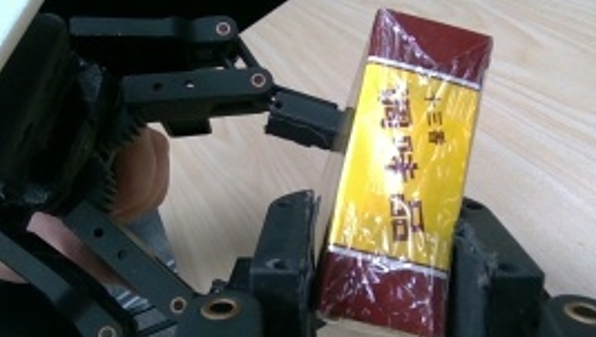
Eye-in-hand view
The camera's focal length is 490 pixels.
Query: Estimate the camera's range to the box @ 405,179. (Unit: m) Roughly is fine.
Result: 0.09 metres.
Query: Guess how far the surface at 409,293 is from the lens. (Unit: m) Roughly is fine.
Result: 0.09 metres.
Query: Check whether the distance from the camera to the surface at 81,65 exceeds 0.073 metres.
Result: Yes.
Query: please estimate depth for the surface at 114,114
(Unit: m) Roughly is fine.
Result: 0.17 metres.
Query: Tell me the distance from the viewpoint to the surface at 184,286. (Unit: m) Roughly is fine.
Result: 0.15 metres.
